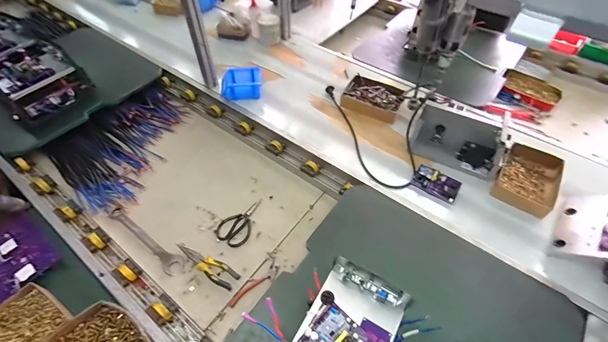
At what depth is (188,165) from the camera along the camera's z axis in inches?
41.25

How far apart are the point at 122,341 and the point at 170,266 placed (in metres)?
0.22

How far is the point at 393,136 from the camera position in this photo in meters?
1.06

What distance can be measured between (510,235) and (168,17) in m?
1.81

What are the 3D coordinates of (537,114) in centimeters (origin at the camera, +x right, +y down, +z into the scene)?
(91.2, -22.1, 119.7)

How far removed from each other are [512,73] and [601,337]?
1040mm

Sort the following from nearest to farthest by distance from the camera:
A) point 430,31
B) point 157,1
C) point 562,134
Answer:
point 430,31, point 562,134, point 157,1

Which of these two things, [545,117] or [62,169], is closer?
[62,169]

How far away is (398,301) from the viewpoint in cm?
52.9

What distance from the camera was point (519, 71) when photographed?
1311 mm

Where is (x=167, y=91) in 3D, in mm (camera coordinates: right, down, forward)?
(-548, -317, 1218)

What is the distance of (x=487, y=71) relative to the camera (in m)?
1.26

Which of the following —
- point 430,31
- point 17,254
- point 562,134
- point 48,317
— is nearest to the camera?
point 430,31

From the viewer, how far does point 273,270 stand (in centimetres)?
81.4

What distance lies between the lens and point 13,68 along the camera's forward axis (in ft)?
3.10

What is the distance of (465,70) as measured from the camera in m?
1.31

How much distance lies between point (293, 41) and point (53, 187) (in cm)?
105.3

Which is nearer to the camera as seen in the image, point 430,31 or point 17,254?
point 430,31

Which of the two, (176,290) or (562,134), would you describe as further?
(562,134)

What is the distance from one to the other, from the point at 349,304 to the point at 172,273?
0.48 metres

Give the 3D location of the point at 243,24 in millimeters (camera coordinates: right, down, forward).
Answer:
(-272, -662, 1376)

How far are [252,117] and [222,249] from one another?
48.1 cm

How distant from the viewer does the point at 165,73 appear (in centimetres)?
126.8
